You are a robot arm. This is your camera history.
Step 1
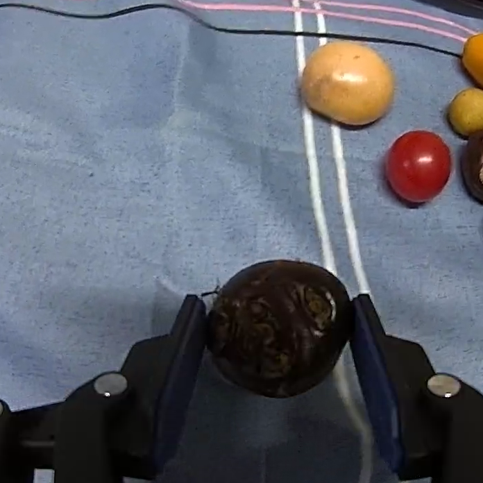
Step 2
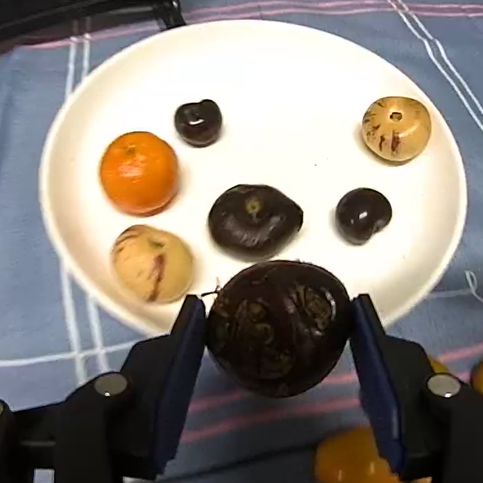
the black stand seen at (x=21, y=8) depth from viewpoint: 29.3 centimeters.
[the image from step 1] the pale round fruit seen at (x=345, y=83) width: 4.5 centimeters.
